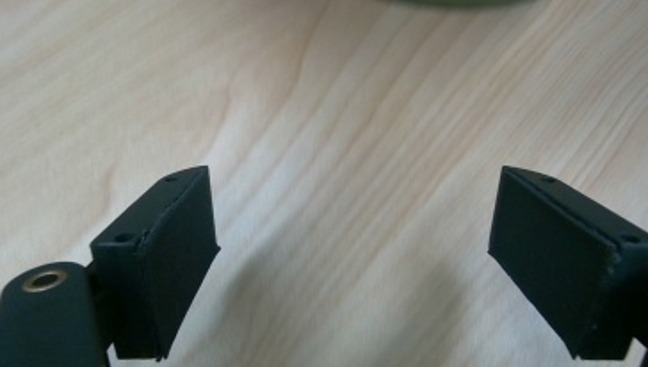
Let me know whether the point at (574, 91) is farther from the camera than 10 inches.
No.
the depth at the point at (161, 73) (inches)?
5.9
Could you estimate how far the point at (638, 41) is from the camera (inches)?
6.3
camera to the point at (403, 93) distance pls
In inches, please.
5.8
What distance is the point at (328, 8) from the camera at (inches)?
6.6
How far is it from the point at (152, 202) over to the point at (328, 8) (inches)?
4.9
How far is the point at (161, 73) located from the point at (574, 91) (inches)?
6.3
